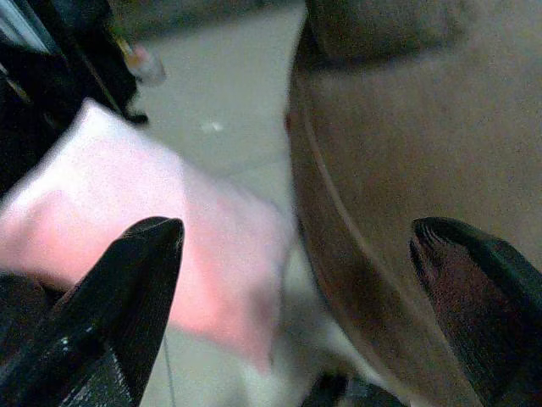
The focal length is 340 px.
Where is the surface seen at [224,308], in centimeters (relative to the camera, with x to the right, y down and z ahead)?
(-5.8, 13.7, 43.8)

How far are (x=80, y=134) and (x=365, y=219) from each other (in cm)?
41.6

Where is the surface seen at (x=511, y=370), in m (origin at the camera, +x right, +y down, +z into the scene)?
(0.045, 0.032, 0.065)

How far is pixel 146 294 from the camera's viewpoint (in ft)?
0.234

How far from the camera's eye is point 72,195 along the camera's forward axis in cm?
40.9

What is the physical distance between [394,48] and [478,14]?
2.15 inches

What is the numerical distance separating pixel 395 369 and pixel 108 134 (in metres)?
0.442

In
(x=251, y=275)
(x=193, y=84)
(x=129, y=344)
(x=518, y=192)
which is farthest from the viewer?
(x=193, y=84)

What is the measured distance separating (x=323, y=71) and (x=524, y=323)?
256 millimetres

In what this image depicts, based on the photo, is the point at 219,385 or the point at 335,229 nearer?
the point at 335,229

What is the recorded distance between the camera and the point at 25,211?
385 millimetres

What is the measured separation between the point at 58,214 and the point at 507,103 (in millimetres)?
438

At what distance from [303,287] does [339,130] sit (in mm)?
357

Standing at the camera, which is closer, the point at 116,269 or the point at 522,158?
the point at 116,269

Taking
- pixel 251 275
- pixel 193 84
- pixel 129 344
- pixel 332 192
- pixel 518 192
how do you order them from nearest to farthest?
pixel 129 344
pixel 518 192
pixel 332 192
pixel 251 275
pixel 193 84

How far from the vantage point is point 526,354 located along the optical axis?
0.062m

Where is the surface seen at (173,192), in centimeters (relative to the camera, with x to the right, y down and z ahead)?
(-12.7, -1.1, 45.1)

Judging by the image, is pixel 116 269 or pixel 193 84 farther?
pixel 193 84

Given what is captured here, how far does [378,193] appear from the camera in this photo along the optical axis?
0.754 ft

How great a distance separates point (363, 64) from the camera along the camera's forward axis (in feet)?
0.826

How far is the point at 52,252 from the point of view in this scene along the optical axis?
382 millimetres

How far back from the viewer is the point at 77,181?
42.2 cm

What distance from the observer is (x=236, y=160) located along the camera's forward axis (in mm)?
697
